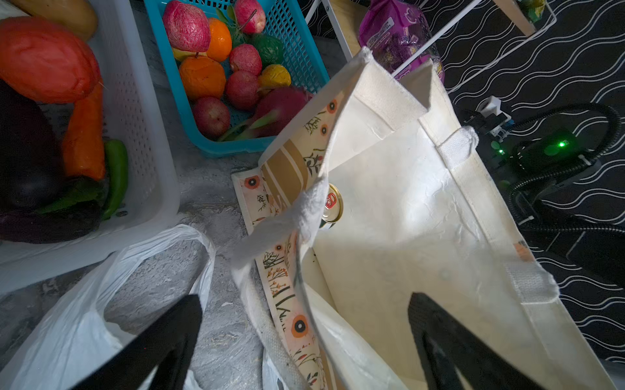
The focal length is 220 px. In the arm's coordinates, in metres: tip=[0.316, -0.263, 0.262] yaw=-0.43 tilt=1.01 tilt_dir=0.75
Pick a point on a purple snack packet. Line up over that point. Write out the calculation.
Purple snack packet: pixel (394, 31)
Going straight down, the gripper lands at: (207, 297)
Gap right in the image ≈ 0.163 m
Gap up in the image ≈ 0.328 m
Image right, in the arm's axes = (cos(yaw), sin(yaw)) = (cos(-0.43), sin(-0.43)) = (0.909, -0.417)
Image up, in the arm's axes = (-sin(yaw), cos(yaw)) = (0.417, 0.909)
Move = gap right × image right + gap up × image up = 0.163 × (0.909, -0.417) + 0.328 × (0.417, 0.909) = (0.285, 0.230) m
Target = tip + move = (0.316, -0.263) + (0.285, 0.230) = (0.601, -0.033) m
Distance to move = √(0.285² + 0.230²) = 0.366 m
Lined up to begin with (within 0.02 m)? 0.366 ≥ 0.02, so no
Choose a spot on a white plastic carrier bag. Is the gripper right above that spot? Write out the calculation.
White plastic carrier bag: pixel (72, 342)
Going straight down, the gripper lands at: (207, 297)
Gap right in the image ≈ -0.101 m
Gap up in the image ≈ -0.024 m
Image right, in the arm's axes = (cos(yaw), sin(yaw)) = (cos(-0.43), sin(-0.43)) = (0.909, -0.417)
Image up, in the arm's axes = (-sin(yaw), cos(yaw)) = (0.417, 0.909)
Move = gap right × image right + gap up × image up = -0.101 × (0.909, -0.417) + (-0.024) × (0.417, 0.909) = (-0.102, 0.020) m
Target = tip + move = (0.316, -0.263) + (-0.102, 0.020) = (0.214, -0.243) m
Distance to move = √((-0.102)² + 0.020²) = 0.104 m
Lined up (within 0.02 m)? 0.104 ≥ 0.02, so no
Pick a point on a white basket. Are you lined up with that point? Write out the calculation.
White basket: pixel (140, 111)
Going straight down, the gripper lands at: (207, 297)
Gap right in the image ≈ -0.110 m
Gap up in the image ≈ 0.167 m
Image right, in the arm's axes = (cos(yaw), sin(yaw)) = (cos(-0.43), sin(-0.43)) = (0.909, -0.417)
Image up, in the arm's axes = (-sin(yaw), cos(yaw)) = (0.417, 0.909)
Move = gap right × image right + gap up × image up = -0.110 × (0.909, -0.417) + 0.167 × (0.417, 0.909) = (-0.030, 0.198) m
Target = tip + move = (0.316, -0.263) + (-0.030, 0.198) = (0.286, -0.065) m
Distance to move = √((-0.030)² + 0.198²) = 0.200 m
Lined up (within 0.02 m)? 0.200 ≥ 0.02, so no
